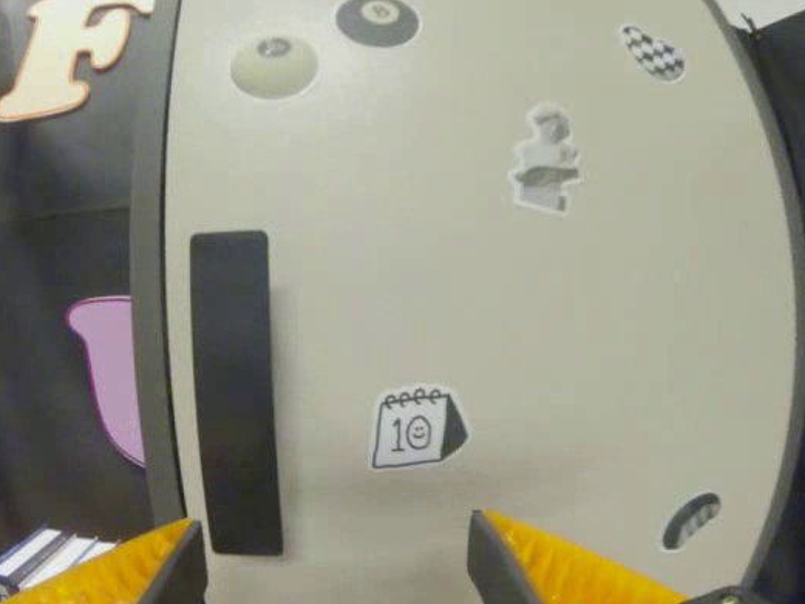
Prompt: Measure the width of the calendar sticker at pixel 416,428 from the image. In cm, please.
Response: Around 4.1 cm across.

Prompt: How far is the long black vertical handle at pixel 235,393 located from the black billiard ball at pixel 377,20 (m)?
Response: My estimate is 0.216 m.

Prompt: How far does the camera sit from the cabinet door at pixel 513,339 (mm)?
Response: 215 mm, roughly.

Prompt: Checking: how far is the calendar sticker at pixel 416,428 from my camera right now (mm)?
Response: The calendar sticker at pixel 416,428 sits about 217 mm away.

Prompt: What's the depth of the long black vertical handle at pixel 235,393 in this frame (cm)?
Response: Roughly 19.5 cm from the viewpoint.

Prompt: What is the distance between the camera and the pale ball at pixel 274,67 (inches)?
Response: I'd estimate 8.3 in.

